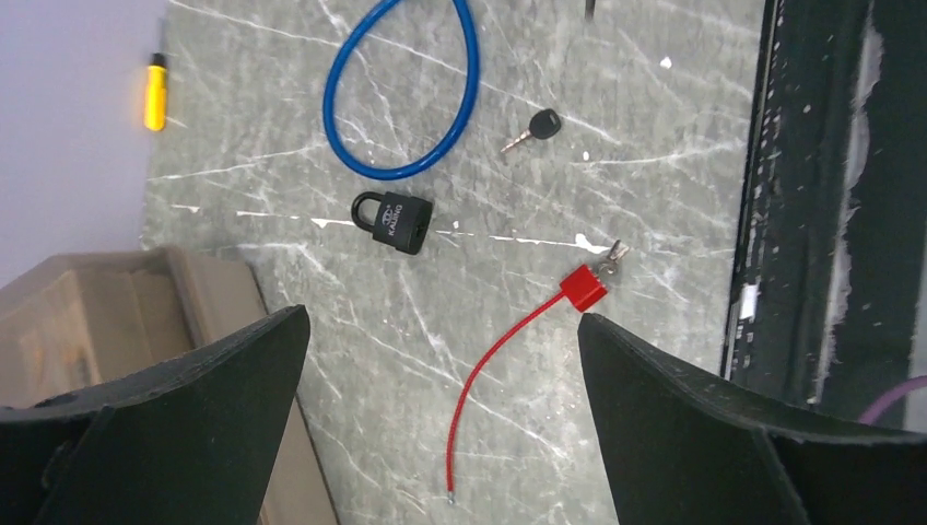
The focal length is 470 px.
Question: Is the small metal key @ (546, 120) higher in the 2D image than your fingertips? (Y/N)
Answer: Y.

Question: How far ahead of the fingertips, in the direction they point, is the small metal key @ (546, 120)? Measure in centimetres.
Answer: 31.5 centimetres.

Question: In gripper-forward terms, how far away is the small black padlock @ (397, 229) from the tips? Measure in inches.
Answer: 9.7 inches.

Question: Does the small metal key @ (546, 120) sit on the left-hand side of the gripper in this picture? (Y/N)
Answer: N.

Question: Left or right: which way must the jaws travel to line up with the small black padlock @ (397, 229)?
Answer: Left.

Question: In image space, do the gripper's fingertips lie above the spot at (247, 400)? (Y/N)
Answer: Y.

